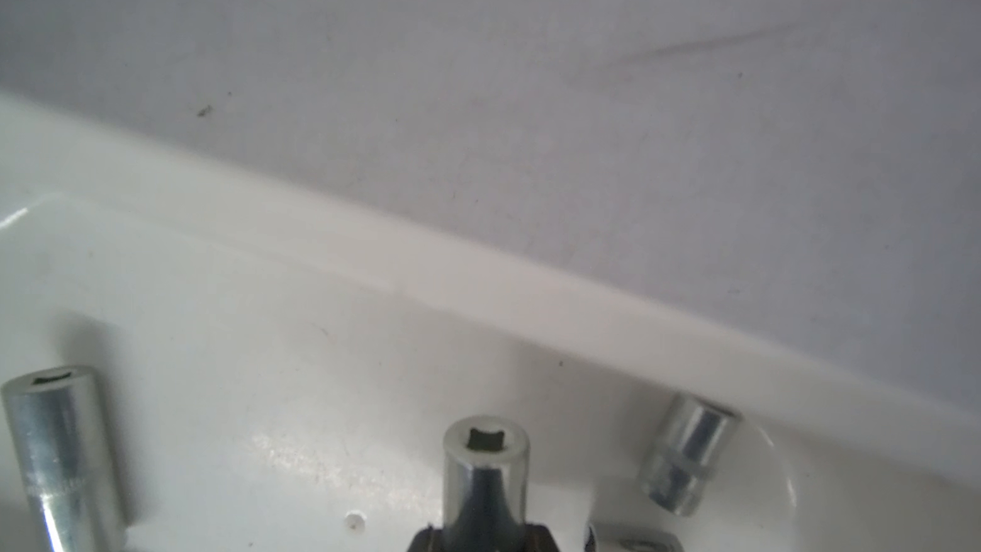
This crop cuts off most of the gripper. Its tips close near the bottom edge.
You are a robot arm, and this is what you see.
[request] Tell me how far into the scene the slim chrome socket at x=486, y=474 sits, measured from the camera. [inches] Digits only.
[reply] 3.0
[request] Is it an upward or downward move in the gripper's image to point at the slim chrome socket at x=486, y=474?
[reply] up
